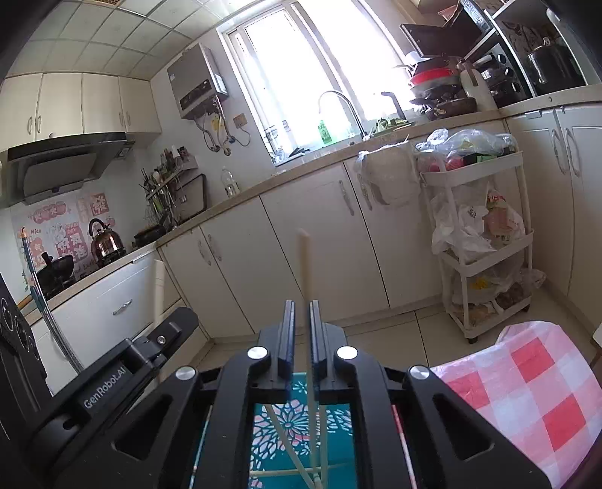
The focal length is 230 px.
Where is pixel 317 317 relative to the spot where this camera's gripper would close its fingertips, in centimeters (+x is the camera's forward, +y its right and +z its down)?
(-2.4, 0.6, -0.6)

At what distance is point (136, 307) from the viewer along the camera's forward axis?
0.935 m

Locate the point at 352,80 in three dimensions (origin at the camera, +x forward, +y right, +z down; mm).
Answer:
(1165, 323, -1104)

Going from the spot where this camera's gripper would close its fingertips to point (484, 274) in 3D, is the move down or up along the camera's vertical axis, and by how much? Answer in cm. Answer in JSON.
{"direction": "down", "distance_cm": 4.2}

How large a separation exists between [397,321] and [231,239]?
0.857 metres

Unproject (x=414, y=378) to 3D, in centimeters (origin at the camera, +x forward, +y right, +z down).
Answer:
(6.2, 3.7, 4.2)

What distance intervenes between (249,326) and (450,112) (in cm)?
142.2

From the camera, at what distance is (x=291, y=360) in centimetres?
7.9

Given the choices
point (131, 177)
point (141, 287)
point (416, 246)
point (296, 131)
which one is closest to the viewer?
point (416, 246)

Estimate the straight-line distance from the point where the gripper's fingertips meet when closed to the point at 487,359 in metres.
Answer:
0.281

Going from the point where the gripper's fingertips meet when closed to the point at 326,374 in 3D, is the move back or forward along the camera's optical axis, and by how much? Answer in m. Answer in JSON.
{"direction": "back", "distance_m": 0.057}

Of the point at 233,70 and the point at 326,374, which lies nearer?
the point at 326,374

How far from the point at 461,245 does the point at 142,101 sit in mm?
2285

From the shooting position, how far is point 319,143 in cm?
133.7

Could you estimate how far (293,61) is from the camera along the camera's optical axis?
3.949ft

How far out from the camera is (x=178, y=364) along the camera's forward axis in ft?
3.480

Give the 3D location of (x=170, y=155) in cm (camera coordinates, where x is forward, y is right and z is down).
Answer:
(143.0, -99.3, -72.8)

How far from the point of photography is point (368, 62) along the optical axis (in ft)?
3.562

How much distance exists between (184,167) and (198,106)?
45.2 centimetres

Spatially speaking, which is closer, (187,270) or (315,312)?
(315,312)

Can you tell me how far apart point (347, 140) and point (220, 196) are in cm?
92.6

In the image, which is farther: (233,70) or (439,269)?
(233,70)

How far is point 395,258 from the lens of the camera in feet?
2.893

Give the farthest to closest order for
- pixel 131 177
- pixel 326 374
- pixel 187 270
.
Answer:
pixel 131 177
pixel 187 270
pixel 326 374

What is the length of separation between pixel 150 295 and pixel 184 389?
127.8cm

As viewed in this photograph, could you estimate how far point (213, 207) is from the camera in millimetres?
1000

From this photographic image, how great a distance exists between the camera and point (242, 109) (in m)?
1.311
